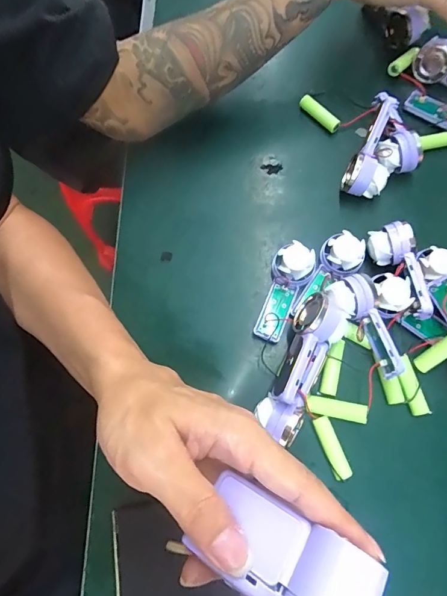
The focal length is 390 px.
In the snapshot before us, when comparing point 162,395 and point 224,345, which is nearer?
point 162,395

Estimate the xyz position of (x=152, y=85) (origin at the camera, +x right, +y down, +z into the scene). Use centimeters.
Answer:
(-6.5, -19.6, 34.9)

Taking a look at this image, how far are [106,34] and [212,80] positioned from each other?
0.326 ft

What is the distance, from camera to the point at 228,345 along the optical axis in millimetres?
363

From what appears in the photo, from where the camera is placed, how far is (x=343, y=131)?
1.357ft

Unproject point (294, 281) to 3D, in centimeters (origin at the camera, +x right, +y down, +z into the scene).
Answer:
(6.6, -1.6, 35.4)

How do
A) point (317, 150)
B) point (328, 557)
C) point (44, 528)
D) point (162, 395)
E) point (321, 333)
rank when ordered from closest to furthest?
point (328, 557) < point (162, 395) < point (321, 333) < point (44, 528) < point (317, 150)

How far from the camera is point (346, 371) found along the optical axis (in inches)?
13.62

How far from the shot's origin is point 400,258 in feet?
1.130

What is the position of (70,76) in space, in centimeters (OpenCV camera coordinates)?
(-13.9, -20.3, 35.0)

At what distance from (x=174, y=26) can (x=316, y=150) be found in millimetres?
185

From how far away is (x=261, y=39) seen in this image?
360mm

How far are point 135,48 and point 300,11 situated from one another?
16.2 centimetres

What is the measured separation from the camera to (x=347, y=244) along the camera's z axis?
349mm

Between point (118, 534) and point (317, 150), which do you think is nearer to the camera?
point (118, 534)

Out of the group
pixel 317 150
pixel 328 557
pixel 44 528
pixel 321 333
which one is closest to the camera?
pixel 328 557

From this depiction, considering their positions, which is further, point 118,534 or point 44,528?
point 44,528

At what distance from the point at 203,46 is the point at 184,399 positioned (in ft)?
1.032

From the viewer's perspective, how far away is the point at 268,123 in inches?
17.49

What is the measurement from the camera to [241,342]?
14.30 inches

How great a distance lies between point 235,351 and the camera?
361 mm

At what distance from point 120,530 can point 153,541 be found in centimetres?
2.8

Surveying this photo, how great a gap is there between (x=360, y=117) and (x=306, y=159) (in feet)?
0.240
